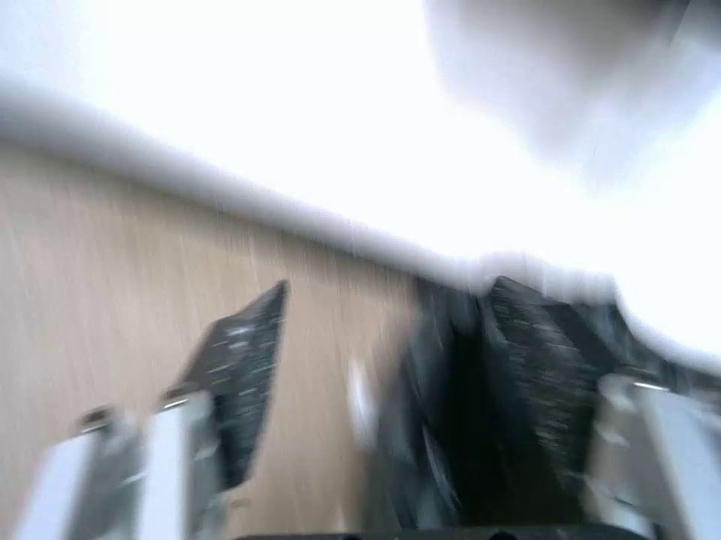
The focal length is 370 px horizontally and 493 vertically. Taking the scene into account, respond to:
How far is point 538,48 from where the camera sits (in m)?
0.34

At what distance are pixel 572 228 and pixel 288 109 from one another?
1.175 feet

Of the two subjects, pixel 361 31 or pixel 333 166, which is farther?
pixel 333 166

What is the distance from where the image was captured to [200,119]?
0.40m

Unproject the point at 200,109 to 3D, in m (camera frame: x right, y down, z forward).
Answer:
(-0.173, -0.135, 0.396)

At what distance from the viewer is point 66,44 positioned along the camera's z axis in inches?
14.13

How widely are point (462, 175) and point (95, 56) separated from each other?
39.8 centimetres

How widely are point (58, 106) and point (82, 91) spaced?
1.33 inches

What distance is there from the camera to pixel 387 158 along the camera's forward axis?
0.42 meters

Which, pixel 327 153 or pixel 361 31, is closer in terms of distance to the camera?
pixel 361 31

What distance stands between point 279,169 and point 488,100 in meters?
0.24

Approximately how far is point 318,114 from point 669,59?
34.2 cm

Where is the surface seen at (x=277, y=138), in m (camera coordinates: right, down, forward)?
(-0.093, -0.115, 0.411)

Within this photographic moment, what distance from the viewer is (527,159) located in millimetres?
404

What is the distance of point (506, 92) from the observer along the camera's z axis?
14.41 inches

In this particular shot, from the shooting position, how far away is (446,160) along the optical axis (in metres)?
0.41

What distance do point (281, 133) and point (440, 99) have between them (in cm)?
17.4

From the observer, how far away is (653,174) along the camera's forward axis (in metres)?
0.40

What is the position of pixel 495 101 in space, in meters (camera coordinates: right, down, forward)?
(0.138, -0.132, 0.371)

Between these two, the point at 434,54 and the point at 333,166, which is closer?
the point at 434,54

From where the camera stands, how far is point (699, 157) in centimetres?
38.6
